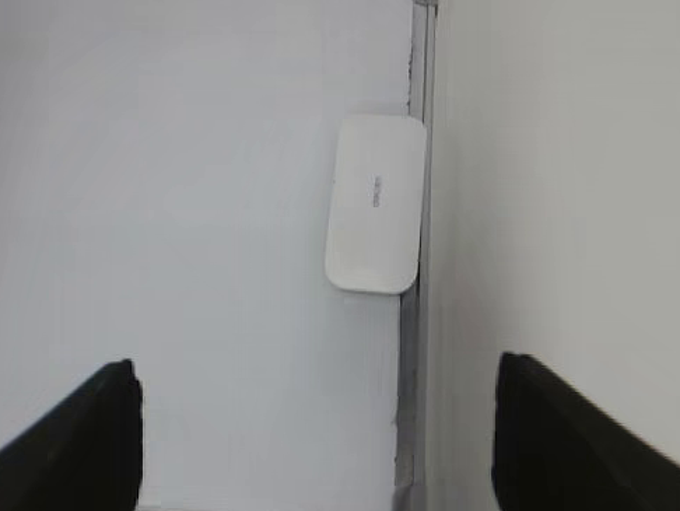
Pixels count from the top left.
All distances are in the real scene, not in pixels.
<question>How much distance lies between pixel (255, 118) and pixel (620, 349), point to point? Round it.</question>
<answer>0.30 m</answer>
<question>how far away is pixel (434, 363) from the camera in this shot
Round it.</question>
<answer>0.45 m</answer>
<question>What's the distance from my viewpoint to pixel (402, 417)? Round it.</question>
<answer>0.44 m</answer>
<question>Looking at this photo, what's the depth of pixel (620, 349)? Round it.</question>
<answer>0.45 m</answer>
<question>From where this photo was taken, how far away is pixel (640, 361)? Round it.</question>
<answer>0.45 m</answer>
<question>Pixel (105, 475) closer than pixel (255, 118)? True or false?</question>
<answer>True</answer>
